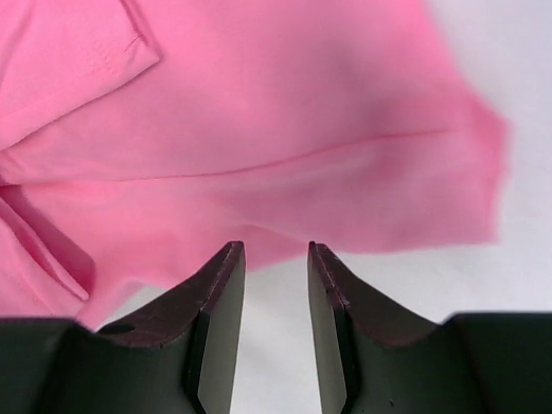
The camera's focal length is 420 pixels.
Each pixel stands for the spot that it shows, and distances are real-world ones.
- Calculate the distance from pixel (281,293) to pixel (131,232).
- 9.5 cm
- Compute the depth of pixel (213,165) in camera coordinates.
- 20.5 cm
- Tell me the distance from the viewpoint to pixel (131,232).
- 22.5 cm
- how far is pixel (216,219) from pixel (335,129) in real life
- 7.8 cm
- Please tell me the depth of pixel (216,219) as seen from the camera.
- 22.3 cm
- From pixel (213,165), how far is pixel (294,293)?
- 9.9 cm
